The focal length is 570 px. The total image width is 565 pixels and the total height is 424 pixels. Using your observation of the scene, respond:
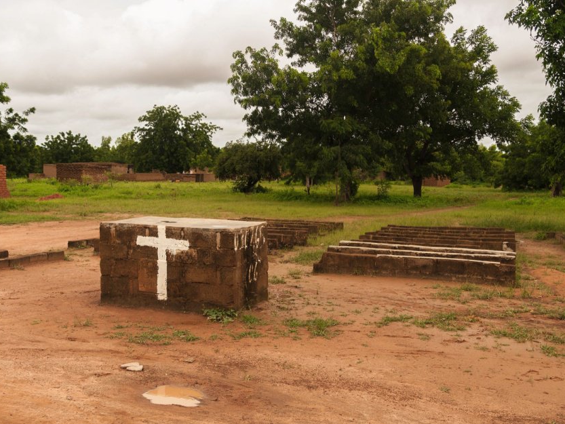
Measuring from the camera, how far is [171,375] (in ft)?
14.8

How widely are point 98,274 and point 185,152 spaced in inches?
2135

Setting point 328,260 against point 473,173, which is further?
point 473,173

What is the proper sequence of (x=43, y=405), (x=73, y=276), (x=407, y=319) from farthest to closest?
(x=73, y=276)
(x=407, y=319)
(x=43, y=405)

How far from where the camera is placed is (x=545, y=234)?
1481 centimetres

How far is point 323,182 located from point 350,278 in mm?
25585

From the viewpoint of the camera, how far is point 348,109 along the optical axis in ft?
85.9

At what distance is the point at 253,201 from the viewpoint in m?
28.6

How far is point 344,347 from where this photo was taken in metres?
5.33

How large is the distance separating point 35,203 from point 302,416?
21.4 metres

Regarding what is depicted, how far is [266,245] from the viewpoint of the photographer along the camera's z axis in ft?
23.3

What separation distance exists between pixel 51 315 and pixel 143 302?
1.01 metres

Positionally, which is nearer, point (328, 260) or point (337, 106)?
point (328, 260)

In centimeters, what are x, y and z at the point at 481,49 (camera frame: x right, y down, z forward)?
(1026, -837, 2938)

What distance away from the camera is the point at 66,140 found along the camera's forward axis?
69.8 metres

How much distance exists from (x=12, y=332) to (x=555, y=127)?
601 inches

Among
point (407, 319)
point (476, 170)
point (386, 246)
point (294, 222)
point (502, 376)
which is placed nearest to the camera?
point (502, 376)

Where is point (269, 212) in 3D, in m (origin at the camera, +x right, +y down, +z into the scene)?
(-0.50, 0.03, 21.57)

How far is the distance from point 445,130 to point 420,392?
27533 millimetres

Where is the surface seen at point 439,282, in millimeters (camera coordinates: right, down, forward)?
(2382, 1069, 8607)

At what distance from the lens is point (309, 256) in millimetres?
11056

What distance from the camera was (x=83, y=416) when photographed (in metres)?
3.66

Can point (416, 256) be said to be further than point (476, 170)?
No
